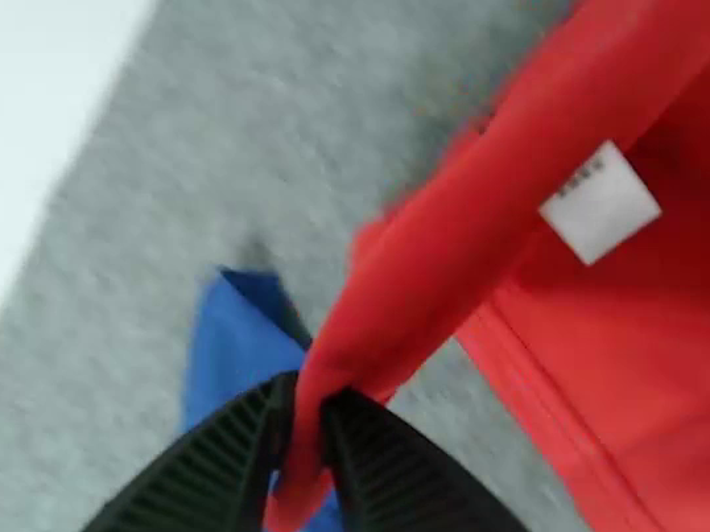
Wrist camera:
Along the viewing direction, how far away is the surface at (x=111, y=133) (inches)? 12.6
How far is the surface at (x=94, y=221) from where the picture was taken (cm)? 32.7
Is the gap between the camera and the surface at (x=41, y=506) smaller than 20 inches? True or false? True
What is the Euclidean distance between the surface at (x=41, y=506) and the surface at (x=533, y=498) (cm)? 29.7
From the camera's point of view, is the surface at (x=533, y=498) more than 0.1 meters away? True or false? True
